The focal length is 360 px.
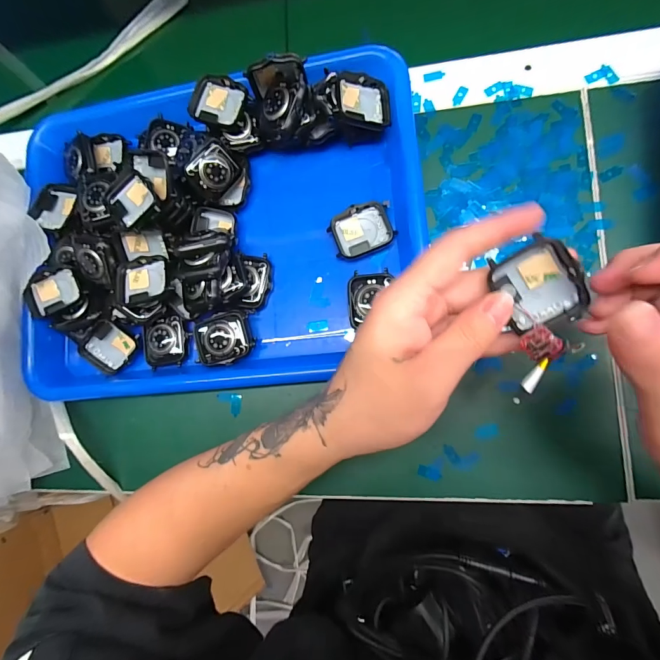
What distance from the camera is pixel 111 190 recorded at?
276 millimetres

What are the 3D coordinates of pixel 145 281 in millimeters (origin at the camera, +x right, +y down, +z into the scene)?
(-148, -39, 289)

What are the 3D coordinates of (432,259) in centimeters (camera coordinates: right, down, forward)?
(4.9, -3.3, 17.3)

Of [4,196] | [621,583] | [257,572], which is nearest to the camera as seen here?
[4,196]

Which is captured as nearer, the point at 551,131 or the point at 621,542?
the point at 551,131

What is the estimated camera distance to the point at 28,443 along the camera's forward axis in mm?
290

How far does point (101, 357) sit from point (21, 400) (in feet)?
0.222

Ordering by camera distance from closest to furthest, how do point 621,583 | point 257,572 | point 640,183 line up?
point 640,183 < point 621,583 < point 257,572

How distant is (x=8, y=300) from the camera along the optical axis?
11.48 inches

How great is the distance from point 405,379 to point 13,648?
277mm

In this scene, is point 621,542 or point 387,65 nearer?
point 387,65

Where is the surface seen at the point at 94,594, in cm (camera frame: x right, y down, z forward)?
(-14.6, 16.4, 22.4)

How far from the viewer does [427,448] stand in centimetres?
27.0

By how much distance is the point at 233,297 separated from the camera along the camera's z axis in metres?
0.283

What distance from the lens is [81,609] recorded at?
222 millimetres

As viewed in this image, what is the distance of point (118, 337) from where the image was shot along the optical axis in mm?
300

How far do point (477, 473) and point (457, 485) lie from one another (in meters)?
0.017

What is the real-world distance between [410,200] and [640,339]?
16.6 centimetres

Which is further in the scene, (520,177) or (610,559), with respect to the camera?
(610,559)

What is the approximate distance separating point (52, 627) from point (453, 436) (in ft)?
0.923

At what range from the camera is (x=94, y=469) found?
0.296 metres

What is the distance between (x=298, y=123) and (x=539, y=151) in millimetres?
184

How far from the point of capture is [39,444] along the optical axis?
11.83 inches
